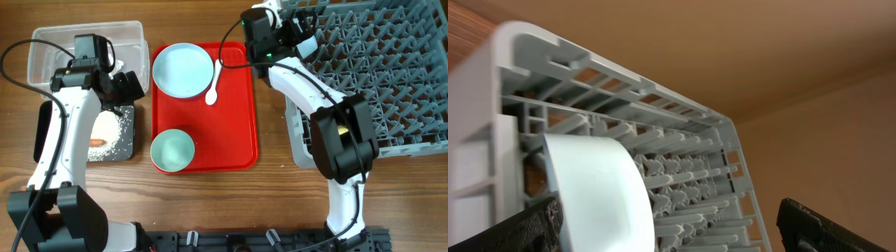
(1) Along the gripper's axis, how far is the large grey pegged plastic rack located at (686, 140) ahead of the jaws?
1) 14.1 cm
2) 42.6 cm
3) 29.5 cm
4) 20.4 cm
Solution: 3
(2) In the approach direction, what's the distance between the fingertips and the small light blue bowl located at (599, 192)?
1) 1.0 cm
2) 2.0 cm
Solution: 2
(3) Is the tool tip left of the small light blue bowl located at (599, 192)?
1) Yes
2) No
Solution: 2
